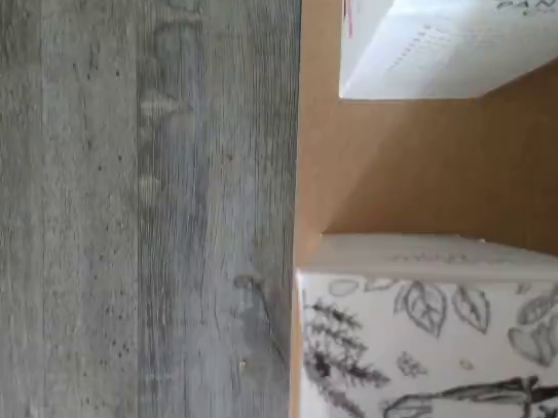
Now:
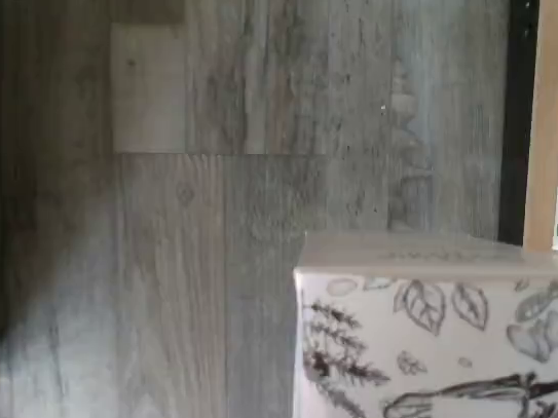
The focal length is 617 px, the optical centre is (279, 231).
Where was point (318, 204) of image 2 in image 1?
[29, 63]
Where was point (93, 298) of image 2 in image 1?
out of view
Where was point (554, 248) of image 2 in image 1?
[342, 93]
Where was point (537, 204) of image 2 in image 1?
[316, 25]
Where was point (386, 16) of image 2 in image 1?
out of view
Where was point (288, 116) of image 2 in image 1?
out of view
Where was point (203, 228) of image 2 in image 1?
out of view
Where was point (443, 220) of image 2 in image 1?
[219, 89]
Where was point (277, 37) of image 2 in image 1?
out of view
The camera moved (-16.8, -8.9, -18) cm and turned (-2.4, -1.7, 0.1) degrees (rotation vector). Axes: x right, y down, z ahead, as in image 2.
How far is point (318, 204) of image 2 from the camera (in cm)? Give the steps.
Same point in image 1: (29, 63)
Lens distortion: small
With the camera's turn undone = (29, 63) rotated by (2.4, 1.7, -0.1) degrees = (47, 37)
Shift in x = 47 - 318 = -271 px
Pixels from centre = 47 - 279 = -232 px
Depth = (focal length × move right - pixels from centre × move ahead) / shift = (617 × (-16.8) - (-232) × (-18)) / (-271) = (-10365.6 - 4176) / (-271) = -14541.6 / (-271) = 53.7 cm
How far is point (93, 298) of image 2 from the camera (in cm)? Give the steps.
Same point in image 1: out of view, so can't triangulate
Estimated depth ≈ 55.7 cm
